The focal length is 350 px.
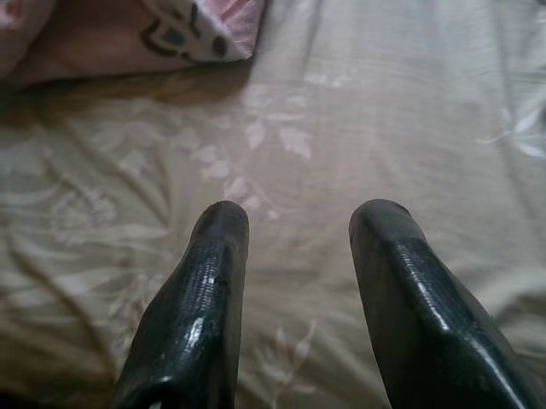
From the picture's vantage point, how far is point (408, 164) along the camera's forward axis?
1.123 feet

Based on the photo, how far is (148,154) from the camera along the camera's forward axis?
340 millimetres

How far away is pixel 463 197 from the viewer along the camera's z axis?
32.6 cm

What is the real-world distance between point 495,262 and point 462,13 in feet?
1.11

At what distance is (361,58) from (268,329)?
0.32 m

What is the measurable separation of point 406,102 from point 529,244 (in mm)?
184

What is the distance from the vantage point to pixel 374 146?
351 millimetres

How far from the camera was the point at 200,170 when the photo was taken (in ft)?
1.10

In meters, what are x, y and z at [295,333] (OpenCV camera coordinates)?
(0.018, 0.103, 0.278)

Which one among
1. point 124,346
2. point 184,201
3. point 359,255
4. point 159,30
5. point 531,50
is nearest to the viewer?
point 359,255

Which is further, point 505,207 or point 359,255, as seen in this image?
point 505,207

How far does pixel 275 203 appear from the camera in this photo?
32.1cm

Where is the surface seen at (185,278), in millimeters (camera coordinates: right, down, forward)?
(-16, 14, 64)

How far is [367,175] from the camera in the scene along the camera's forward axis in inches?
13.22

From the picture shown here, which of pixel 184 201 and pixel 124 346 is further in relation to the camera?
pixel 184 201

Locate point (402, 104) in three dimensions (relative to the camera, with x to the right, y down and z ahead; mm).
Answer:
(141, -111, 377)

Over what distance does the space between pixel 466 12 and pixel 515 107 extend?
16.2cm

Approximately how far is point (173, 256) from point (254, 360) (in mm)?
109

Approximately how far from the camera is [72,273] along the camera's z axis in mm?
288

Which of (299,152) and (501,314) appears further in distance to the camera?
(299,152)

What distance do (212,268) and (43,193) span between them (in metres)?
0.32

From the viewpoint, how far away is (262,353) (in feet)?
0.91

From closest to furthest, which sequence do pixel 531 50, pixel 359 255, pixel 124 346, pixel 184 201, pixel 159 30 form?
pixel 359 255
pixel 124 346
pixel 184 201
pixel 159 30
pixel 531 50
